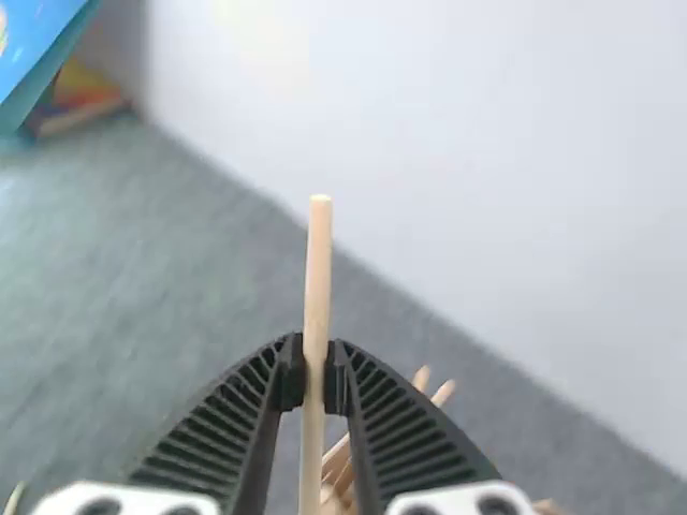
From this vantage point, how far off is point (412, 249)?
Estimated at 0.503m.
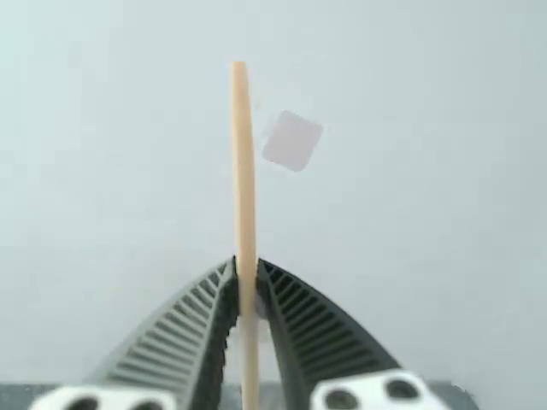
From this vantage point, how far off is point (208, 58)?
Estimated at 0.393m.
